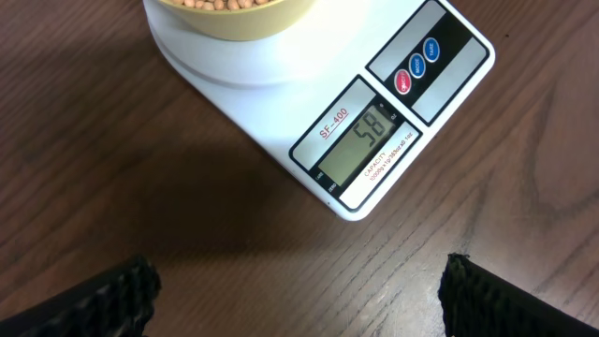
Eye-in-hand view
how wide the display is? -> About 1.9 centimetres.
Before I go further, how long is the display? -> It's 5.4 centimetres long.
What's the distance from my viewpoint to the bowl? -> 14.4 centimetres from the camera.
